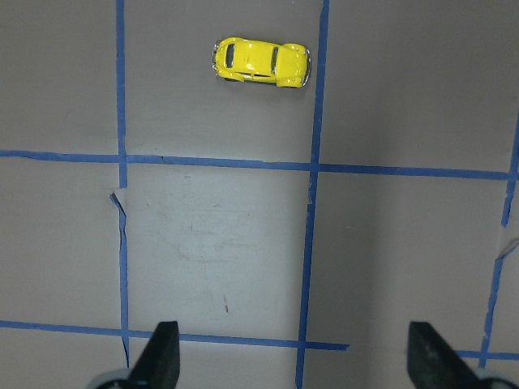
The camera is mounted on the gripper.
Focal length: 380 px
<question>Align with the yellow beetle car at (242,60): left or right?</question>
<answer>Left.</answer>
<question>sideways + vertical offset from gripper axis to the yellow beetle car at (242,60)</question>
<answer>Left 0.035 metres and up 0.180 metres.</answer>
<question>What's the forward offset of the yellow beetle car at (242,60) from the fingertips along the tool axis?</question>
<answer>0.278 metres.</answer>
